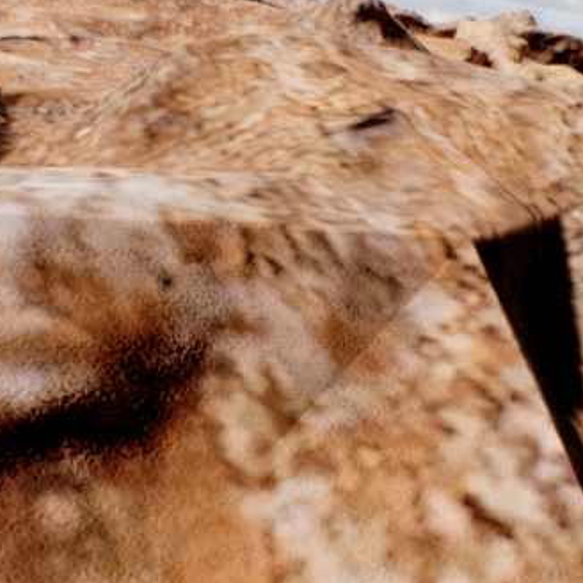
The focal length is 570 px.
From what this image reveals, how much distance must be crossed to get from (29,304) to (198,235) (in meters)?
1.08

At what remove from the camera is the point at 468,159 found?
614 cm

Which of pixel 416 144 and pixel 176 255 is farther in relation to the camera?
pixel 416 144

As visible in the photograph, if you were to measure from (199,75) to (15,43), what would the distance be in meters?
11.2

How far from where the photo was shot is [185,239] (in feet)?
11.5

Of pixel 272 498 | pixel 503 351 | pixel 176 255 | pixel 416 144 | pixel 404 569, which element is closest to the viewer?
pixel 404 569

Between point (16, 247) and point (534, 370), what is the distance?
344 cm

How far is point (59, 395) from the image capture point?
110 inches

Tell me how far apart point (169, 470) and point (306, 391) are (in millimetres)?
943

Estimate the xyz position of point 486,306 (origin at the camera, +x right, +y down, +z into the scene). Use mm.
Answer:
(1328, 87, 3967)

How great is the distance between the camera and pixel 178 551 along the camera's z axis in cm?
265

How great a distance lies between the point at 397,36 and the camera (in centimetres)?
2320

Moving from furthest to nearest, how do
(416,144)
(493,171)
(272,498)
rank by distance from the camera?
(493,171) > (416,144) > (272,498)

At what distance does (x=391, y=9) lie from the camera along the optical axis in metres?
59.7

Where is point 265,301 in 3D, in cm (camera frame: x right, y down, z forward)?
(-17, 5, 357)

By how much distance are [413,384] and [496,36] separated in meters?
51.8

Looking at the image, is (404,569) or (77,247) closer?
(404,569)

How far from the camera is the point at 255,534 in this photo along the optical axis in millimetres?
2857

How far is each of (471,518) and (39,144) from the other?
6.60m

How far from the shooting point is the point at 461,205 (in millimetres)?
4991

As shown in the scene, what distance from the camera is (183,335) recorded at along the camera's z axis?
3261mm

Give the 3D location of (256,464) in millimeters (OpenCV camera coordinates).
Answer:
(-189, 906, 3093)

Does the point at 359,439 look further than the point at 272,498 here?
Yes
